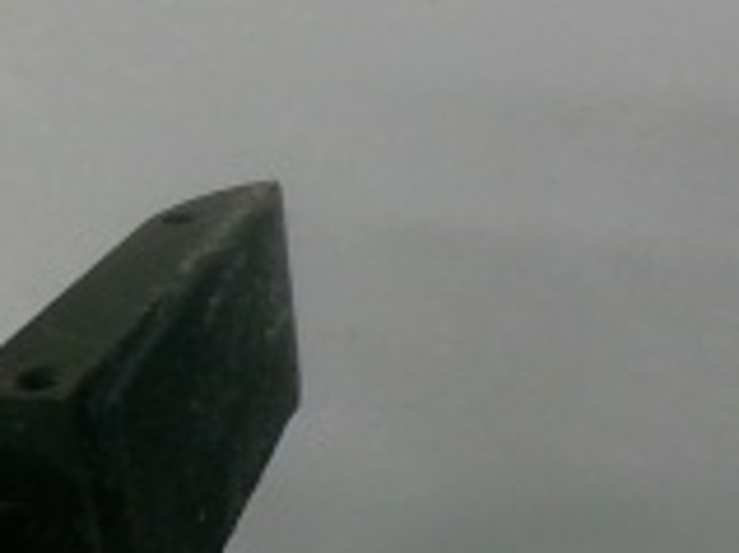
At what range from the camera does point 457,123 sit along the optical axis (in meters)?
0.15

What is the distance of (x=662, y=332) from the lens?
121mm

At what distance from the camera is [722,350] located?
117 millimetres

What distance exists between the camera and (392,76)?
6.13 inches

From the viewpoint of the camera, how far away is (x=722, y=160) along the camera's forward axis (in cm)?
13.1

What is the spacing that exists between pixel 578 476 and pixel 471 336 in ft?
0.07

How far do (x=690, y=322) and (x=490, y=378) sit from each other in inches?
1.00

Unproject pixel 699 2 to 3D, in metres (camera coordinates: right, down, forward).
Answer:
(0.050, -0.042, 0.147)

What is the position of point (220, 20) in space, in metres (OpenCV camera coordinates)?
(-0.024, -0.042, 0.173)

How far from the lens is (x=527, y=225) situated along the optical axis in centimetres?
13.5

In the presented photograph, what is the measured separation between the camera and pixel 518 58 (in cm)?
15.1

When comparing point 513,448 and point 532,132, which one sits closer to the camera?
point 513,448

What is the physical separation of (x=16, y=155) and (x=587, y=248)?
0.294 feet

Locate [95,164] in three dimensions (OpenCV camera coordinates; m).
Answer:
(-0.039, -0.017, 0.162)

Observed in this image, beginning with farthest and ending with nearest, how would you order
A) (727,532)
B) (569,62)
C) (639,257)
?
(569,62), (639,257), (727,532)

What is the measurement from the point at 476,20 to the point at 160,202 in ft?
0.18

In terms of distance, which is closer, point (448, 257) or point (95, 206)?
point (448, 257)

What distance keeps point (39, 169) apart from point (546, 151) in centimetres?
7.6

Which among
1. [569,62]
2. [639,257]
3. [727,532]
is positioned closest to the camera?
[727,532]

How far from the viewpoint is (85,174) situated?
6.33 inches

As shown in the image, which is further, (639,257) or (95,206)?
(95,206)

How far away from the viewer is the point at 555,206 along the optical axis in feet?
0.44

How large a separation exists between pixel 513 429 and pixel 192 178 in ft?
0.21
